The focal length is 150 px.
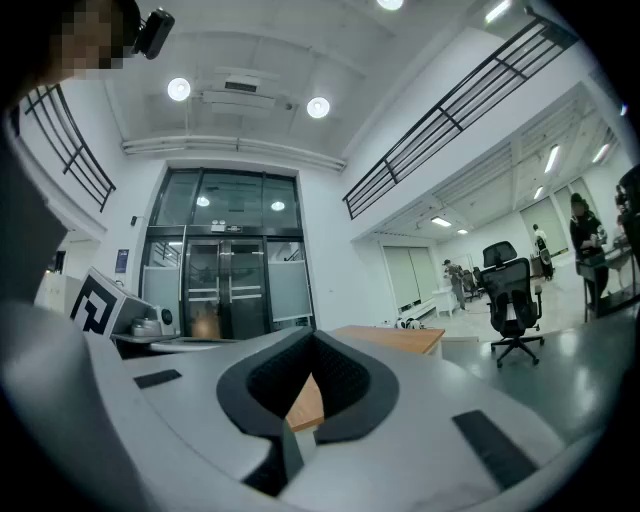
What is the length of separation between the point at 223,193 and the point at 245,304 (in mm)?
2481

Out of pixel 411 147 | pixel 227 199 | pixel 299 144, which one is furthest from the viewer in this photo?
pixel 299 144

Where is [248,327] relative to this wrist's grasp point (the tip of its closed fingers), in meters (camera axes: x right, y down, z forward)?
(-1.191, 1.260, 2.333)

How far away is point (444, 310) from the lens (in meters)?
3.381

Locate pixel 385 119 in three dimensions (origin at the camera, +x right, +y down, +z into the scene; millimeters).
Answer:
(1580, -3041, 2555)

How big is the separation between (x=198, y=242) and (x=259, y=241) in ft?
3.961

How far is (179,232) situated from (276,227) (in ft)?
6.476

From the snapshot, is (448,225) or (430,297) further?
(430,297)

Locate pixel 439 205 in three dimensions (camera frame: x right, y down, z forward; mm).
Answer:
(2703, -1067, 2673)

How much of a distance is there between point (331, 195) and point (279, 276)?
2.459m

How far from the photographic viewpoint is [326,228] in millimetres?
3443

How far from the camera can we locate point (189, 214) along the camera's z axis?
2526 millimetres

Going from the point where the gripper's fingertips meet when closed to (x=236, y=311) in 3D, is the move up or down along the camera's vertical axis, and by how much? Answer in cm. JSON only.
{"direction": "down", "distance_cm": 96.9}

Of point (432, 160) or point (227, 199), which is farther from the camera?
point (227, 199)

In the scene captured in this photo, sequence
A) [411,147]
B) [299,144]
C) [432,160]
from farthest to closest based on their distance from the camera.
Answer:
[299,144], [411,147], [432,160]

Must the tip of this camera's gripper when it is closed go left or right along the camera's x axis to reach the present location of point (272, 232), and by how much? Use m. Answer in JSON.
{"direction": "left", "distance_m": 0.892}

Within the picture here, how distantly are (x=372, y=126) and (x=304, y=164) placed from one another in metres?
1.996

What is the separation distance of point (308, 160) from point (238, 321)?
405.1 cm

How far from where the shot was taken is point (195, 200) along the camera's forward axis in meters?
2.670

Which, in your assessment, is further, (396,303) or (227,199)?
(396,303)

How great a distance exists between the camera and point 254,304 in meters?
2.609

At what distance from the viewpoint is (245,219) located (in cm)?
305.7

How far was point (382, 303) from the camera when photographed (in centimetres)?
347.4

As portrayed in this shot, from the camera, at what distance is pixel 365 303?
3.266 meters

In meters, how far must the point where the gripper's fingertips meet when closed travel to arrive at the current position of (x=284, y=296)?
2.984

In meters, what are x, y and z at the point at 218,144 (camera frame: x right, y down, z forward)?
(-2.162, -2.460, 2.600)

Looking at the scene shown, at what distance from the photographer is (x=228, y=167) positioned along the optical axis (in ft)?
10.102
